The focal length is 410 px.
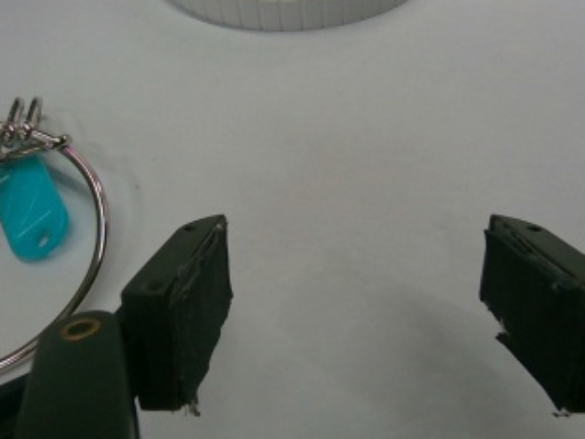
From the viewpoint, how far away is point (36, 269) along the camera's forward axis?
0.139 meters

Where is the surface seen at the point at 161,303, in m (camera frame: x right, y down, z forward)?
(-0.021, 0.013, 0.066)

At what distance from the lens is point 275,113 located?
0.555 ft

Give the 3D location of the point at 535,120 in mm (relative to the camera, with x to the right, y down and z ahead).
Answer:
(99, -40, 158)

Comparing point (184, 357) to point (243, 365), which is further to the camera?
point (243, 365)

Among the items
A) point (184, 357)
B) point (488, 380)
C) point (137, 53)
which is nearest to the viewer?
point (184, 357)

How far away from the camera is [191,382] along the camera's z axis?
7.3 cm

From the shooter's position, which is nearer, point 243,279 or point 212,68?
point 243,279

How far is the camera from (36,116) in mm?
167

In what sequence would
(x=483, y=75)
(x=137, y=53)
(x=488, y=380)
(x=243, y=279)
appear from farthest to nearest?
(x=137, y=53) → (x=483, y=75) → (x=243, y=279) → (x=488, y=380)

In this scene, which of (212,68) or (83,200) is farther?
(212,68)

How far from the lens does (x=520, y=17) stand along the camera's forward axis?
0.632 feet

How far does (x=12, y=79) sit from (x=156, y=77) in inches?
2.63

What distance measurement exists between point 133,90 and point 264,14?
0.232ft

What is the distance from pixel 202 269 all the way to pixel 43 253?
0.089 metres

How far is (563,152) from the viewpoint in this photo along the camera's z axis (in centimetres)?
14.8

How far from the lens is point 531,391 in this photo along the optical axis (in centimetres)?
10.7

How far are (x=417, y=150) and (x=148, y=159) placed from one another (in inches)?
4.10

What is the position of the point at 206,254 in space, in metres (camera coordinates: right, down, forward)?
(-0.017, 0.007, 0.082)

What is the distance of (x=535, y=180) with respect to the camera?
0.467 ft

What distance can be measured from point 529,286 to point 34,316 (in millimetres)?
138

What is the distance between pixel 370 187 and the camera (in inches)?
5.75

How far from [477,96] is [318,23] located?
0.083 m
